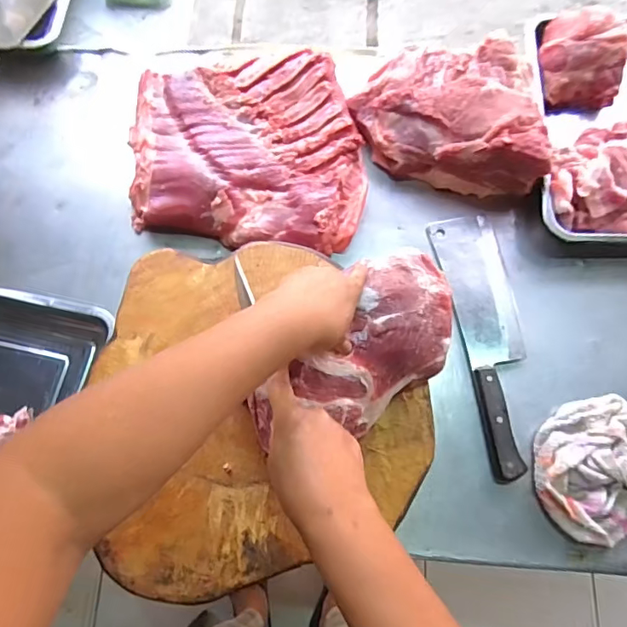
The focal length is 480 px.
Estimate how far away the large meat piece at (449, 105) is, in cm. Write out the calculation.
Edge pixels: (350, 113), (541, 113)
Actual size ≈ 28.1 cm
Size in pixels = 541 - 350 = 191 px
Depth = focal length × actual size / size in pixels = 480 × 28.1 / 191 = 70.6 cm
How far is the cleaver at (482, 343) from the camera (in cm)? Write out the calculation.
Edge pixels: (455, 218), (526, 473)
Actual size ≈ 35.6 cm
Size in pixels = √((526 - 455)² + (473 - 218)²) = 265 px
Depth = focal length × actual size / size in pixels = 480 × 35.6 / 265 = 64.5 cm
